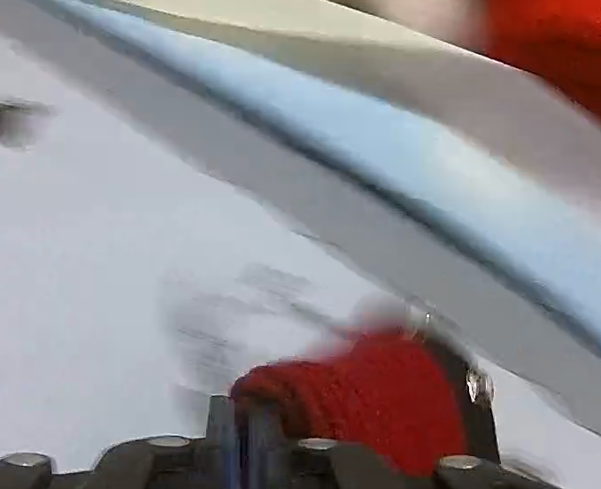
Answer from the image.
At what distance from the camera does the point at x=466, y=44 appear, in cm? 66.5 centimetres
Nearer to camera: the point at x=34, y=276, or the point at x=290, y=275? The point at x=34, y=276
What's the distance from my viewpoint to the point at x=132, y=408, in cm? 32.5 centimetres
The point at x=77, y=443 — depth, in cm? 29.7 centimetres
